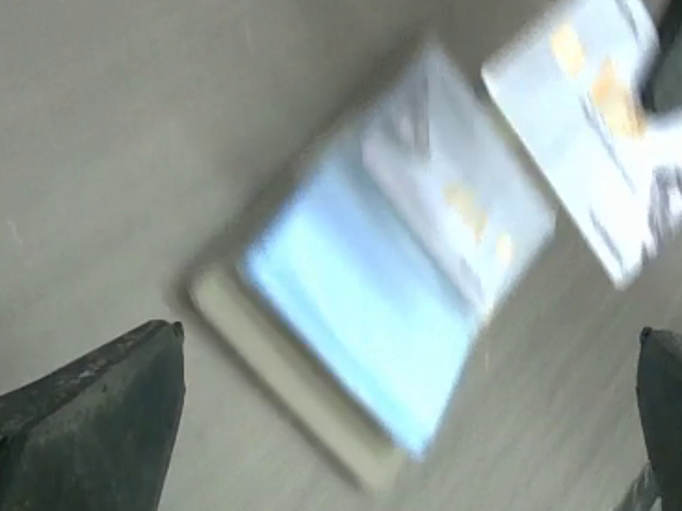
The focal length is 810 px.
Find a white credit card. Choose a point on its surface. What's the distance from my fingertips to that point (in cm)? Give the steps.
Where the fingertips would meet: at (408, 341), depth ≈ 14.9 cm
White credit card: at (446, 170), depth ≈ 32.2 cm
Forward = object depth - fingertip depth = 32.2 - 14.9 = 17.3 cm
Right of the fingertips ≈ 1.3 cm
Down from the fingertips ≈ -4.8 cm
Straight-line distance = √(forward² + right² + down²) = √(17.3² + 1.3² + (-4.8)²) = 18.0 cm
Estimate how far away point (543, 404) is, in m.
0.361
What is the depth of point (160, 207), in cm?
26.2
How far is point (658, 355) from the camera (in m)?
0.135
